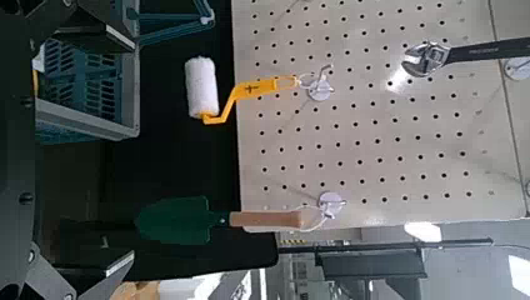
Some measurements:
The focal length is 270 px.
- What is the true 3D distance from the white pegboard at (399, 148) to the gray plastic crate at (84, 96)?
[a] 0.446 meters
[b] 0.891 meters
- [a] 0.446 meters
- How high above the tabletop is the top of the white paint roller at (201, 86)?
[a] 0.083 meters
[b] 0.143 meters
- [a] 0.083 meters
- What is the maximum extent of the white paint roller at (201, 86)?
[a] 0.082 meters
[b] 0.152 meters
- [a] 0.082 meters
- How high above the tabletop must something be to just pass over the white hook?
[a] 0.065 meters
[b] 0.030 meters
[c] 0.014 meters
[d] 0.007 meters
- [a] 0.065 meters
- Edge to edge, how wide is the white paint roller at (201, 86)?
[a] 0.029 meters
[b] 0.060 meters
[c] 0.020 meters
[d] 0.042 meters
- [d] 0.042 meters
